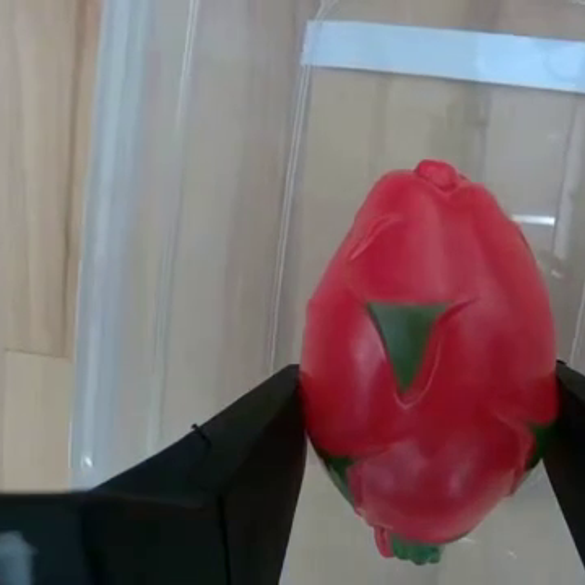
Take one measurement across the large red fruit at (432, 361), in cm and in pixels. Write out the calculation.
Actual span: about 4.4 cm
Edges: (302, 366), (555, 357)
Span in pixels = sqrt((555 - 302)^2 + (366 - 357)^2) = 253 px
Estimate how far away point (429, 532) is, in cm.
8.7
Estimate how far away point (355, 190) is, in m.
0.144
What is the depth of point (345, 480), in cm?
8.9
